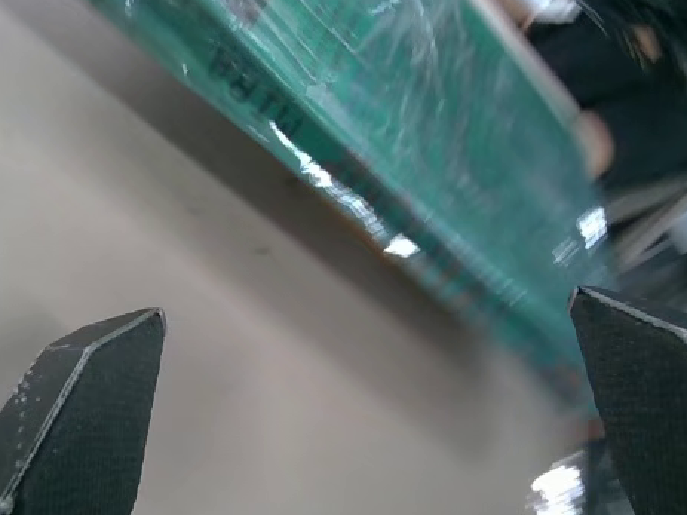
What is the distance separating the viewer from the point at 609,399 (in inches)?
3.50

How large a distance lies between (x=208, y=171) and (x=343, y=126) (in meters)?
0.037

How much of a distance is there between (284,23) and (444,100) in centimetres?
6.6

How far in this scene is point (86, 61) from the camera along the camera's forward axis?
5.34 inches

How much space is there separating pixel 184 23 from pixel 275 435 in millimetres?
94

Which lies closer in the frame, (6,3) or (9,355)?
(9,355)

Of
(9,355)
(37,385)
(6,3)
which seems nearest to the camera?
(37,385)

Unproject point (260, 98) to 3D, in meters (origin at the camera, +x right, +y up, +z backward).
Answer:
(-0.020, 0.037, -0.140)

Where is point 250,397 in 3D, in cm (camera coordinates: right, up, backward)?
(-2.1, -3.1, -12.7)

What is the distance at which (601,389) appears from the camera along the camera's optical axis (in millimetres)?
91

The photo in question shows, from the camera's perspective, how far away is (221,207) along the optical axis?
151mm

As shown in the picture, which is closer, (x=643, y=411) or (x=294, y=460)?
(x=643, y=411)

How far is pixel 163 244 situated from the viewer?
0.427 ft

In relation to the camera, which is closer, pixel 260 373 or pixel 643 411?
pixel 643 411

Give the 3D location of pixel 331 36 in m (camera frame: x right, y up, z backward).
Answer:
(-0.003, 0.058, -0.156)

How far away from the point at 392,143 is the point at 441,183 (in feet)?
0.069

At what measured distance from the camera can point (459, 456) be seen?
0.184 m

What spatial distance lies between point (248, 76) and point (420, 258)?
0.223 feet

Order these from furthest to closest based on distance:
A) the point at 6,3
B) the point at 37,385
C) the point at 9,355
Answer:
the point at 6,3
the point at 9,355
the point at 37,385

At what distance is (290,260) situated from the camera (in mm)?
163

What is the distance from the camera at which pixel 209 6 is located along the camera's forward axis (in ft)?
0.421

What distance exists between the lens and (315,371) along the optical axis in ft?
0.493

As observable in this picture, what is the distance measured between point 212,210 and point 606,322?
0.311 ft
